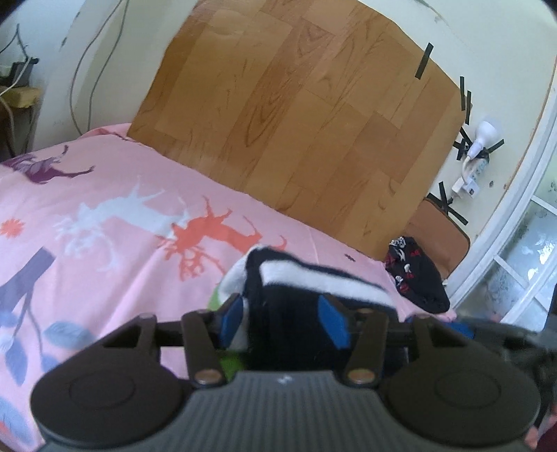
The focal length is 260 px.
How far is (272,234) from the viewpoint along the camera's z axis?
47.1 centimetres

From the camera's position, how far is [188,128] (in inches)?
20.58

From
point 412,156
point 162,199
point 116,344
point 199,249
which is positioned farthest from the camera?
point 412,156

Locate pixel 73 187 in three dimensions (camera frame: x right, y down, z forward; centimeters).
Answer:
(-27.6, -6.7, 24.9)

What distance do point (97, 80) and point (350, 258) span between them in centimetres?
76.9

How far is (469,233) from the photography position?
2.418 ft

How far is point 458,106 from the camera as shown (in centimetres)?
53.8

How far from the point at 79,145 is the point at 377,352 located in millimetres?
514

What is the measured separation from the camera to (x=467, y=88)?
517mm

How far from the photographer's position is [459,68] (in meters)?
0.489

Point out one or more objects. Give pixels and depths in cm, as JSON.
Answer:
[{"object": "pink bedsheet", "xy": [115, 223], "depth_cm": 25.4}, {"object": "wooden headboard", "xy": [296, 115], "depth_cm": 53.8}]

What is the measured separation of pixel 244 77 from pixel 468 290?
0.973 metres

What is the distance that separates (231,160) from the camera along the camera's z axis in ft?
1.883

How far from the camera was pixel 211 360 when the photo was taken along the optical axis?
0.066 metres

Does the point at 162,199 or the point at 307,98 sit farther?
the point at 307,98

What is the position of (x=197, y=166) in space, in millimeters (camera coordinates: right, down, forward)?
(-203, -170, 564)

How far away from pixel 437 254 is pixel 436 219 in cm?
13.3

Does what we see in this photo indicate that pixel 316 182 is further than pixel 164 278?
Yes
